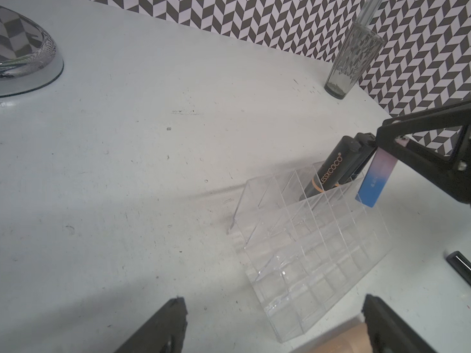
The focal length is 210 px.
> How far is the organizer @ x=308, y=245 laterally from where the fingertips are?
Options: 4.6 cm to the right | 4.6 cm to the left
4.6 cm to the right
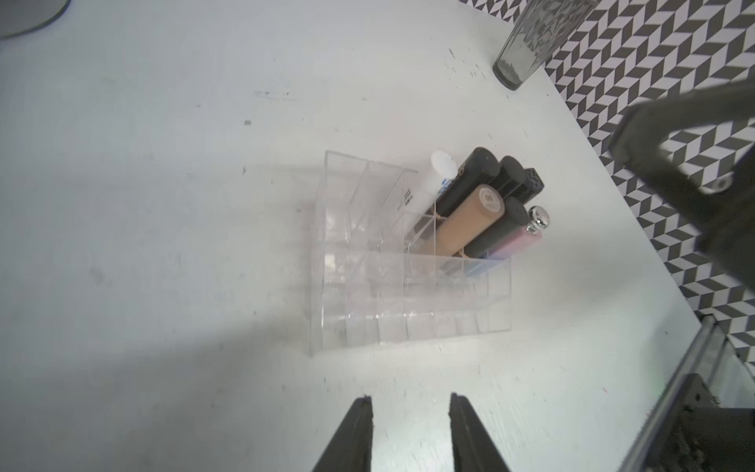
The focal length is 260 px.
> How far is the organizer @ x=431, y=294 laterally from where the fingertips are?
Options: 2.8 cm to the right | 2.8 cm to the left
2.8 cm to the right
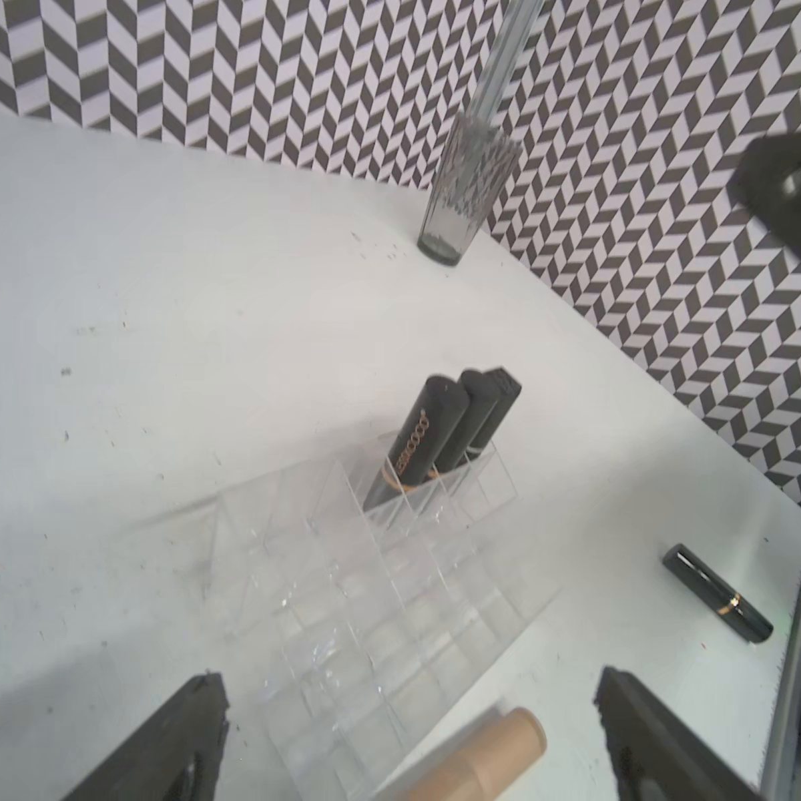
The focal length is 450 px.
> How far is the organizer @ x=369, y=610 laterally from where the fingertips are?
1.1 cm to the left
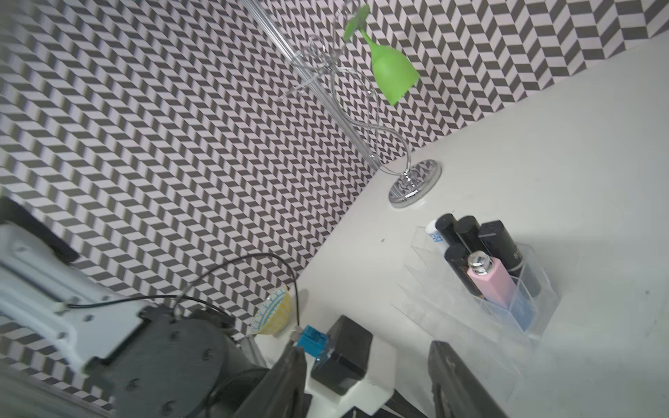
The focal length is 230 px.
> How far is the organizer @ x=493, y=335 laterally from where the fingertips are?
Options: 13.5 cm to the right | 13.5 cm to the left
13.5 cm to the right
